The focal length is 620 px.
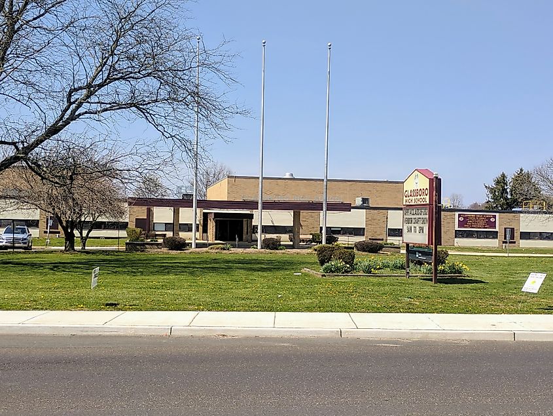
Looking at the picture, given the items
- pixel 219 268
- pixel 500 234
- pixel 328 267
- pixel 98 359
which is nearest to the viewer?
pixel 98 359

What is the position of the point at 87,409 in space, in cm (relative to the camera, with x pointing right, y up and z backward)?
(-184, -196, -608)

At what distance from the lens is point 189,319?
37.7 ft

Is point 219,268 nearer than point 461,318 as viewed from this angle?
No

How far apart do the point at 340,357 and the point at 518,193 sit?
47.3 meters

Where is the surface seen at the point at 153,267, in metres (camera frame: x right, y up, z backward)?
(-4.77, -2.31, -24.17)

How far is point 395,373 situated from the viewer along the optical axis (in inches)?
307

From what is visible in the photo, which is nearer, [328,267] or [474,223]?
[328,267]

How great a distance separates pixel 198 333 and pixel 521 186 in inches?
1615

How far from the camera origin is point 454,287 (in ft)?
56.1

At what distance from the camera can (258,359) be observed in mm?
8523

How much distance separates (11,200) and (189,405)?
101ft

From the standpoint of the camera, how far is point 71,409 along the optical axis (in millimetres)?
6070

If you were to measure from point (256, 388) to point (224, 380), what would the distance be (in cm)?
50

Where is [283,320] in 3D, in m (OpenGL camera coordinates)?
(0.13, -2.07, -11.48)

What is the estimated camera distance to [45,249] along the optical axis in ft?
135

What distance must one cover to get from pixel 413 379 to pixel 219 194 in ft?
204

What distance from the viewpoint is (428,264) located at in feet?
67.6

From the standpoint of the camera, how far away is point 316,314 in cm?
1228

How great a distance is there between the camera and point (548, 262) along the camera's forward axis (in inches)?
1287

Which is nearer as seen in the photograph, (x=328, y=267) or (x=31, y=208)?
(x=328, y=267)

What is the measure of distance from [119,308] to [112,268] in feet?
36.5

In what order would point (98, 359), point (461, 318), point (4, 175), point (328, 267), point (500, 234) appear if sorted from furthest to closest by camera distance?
point (500, 234) > point (4, 175) > point (328, 267) > point (461, 318) > point (98, 359)
